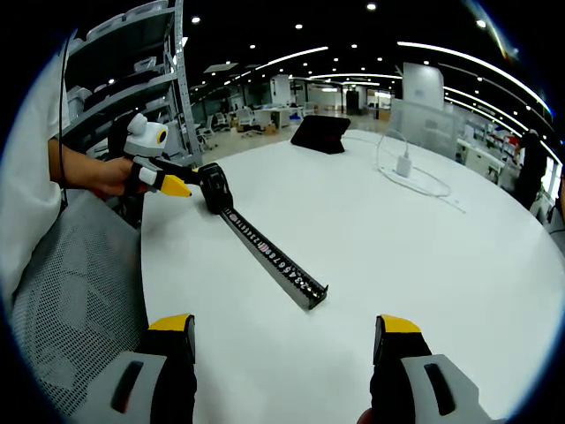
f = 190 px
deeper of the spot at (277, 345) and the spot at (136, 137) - the spot at (136, 137)
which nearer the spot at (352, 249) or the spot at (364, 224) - the spot at (352, 249)
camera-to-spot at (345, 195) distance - 34.4 centimeters
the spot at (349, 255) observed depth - 22.8 centimeters
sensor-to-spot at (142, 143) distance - 22.0 centimeters
